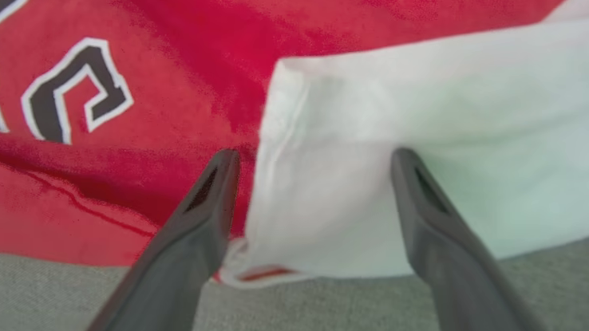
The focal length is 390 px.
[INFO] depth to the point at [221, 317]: 6 in.
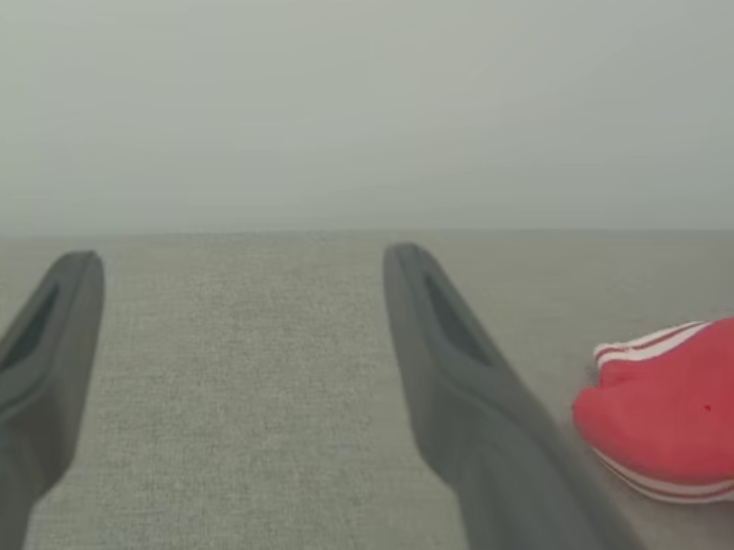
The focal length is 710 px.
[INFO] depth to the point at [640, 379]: 12 in.
